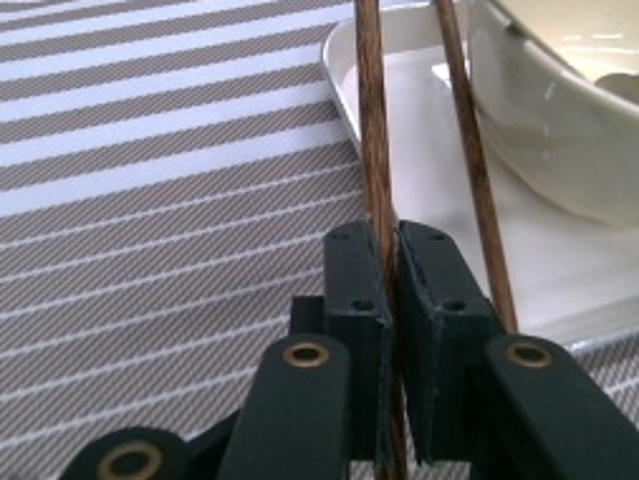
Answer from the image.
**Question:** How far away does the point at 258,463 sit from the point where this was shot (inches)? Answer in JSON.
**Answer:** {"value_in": 2.1}

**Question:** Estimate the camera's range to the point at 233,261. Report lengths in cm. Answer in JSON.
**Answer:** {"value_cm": 17.3}

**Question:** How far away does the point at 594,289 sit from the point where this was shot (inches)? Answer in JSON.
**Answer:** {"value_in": 6.7}

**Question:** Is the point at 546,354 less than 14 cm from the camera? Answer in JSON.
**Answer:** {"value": true}

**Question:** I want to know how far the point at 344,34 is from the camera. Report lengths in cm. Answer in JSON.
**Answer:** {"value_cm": 21.3}

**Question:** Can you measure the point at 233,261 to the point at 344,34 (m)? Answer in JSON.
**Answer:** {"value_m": 0.103}

